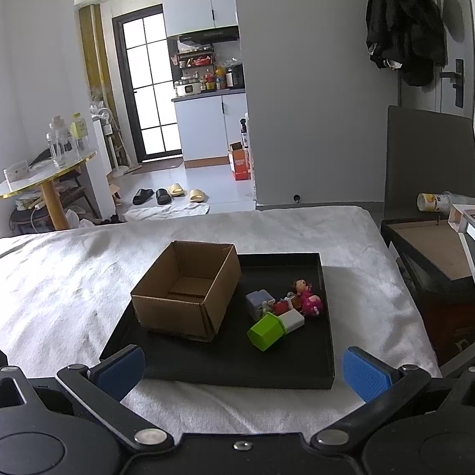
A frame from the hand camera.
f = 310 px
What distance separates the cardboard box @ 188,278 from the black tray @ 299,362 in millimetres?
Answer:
333 millimeters
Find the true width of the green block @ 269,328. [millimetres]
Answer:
61 millimeters
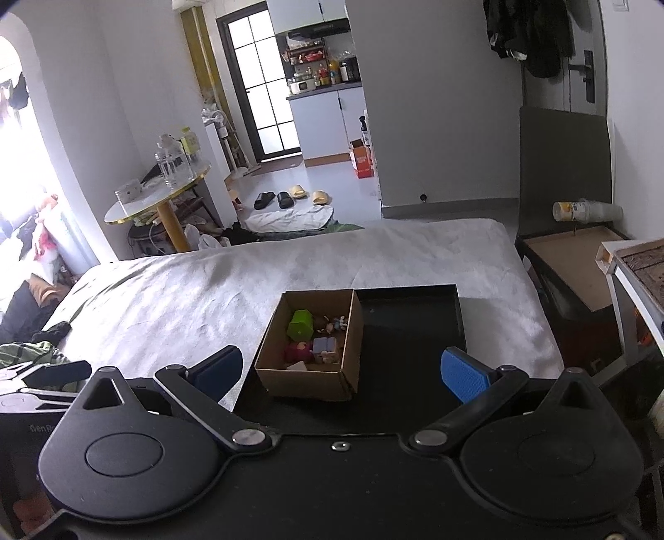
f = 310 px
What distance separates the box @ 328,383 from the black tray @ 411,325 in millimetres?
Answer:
234 millimeters
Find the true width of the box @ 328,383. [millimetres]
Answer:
178 millimeters
